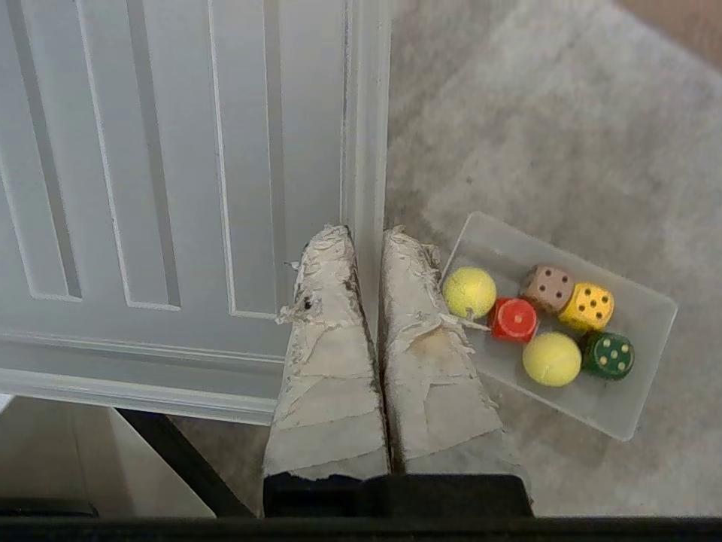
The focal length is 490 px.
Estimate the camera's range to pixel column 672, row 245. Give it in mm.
694 millimetres from the camera.
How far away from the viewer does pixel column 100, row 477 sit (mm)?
Its depth is about 372 millimetres.
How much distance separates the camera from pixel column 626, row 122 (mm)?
Depth: 735 millimetres.
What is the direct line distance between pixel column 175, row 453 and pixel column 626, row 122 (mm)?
They're about 741 millimetres apart.
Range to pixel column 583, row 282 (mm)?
Somewhere near 622 millimetres.
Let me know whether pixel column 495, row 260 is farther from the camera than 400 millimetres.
yes
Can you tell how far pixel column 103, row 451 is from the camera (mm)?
About 376 millimetres from the camera.
